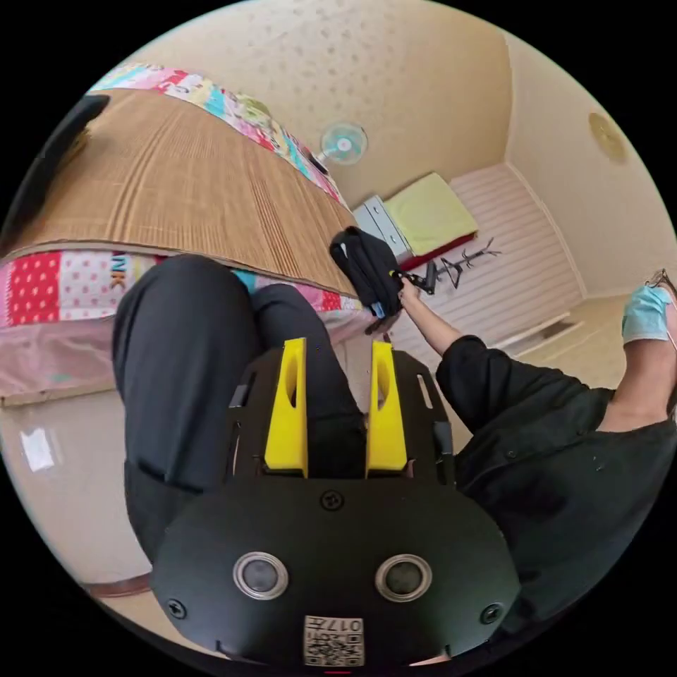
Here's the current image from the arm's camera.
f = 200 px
> distance from camera to the spot at (234, 192)? In mm, please.
351 mm
> distance from camera to the spot at (358, 255)? In mm, please.
703 mm
> distance from camera to the spot at (185, 233)? In mm, please.
224 mm
> distance from camera to the spot at (481, 323)? In mm, please.
2098 mm
> distance from camera to the spot at (481, 278)? In mm, please.
2014 mm
> distance from camera to the spot at (330, 262)? In mm, please.
666 mm
> need distance the spot at (358, 255) to the spot at (185, 233)
In mm, please.
593 mm
